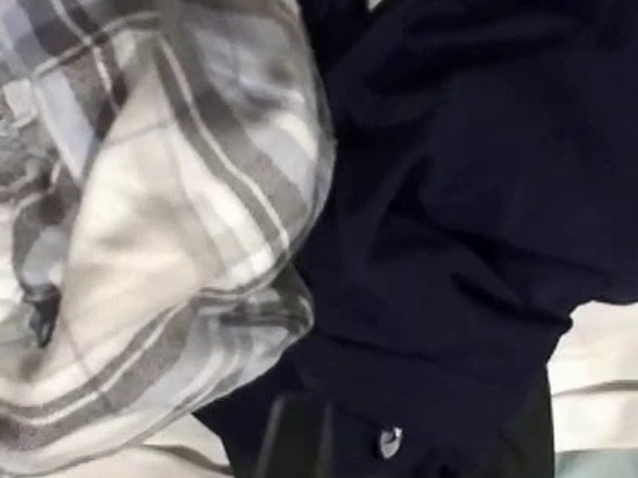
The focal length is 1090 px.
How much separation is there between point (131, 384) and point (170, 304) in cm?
2.2

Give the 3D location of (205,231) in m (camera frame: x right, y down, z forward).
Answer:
(-0.027, -0.001, 0.267)

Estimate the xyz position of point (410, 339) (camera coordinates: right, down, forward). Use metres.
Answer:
(0.029, 0.032, 0.344)

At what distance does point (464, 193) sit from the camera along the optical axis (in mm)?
328

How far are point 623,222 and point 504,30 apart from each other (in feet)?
0.240

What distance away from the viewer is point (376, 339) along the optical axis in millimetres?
345

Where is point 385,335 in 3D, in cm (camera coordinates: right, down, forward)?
(2.1, 3.1, 34.4)

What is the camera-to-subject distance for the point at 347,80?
1.111ft

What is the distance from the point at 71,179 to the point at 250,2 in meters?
0.061

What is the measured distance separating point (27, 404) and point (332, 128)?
0.109 m

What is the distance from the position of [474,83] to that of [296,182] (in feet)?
0.253

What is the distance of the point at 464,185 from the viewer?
1.074 ft

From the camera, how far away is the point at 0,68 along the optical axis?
0.947 feet

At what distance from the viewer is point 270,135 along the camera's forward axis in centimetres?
26.7

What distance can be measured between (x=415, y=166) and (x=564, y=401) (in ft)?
0.652

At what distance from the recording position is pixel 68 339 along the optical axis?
0.848 feet

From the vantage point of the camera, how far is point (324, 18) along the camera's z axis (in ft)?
1.190

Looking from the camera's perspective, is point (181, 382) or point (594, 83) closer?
point (181, 382)

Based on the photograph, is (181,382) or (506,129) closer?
(181,382)

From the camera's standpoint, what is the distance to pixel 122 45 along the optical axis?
0.265 meters
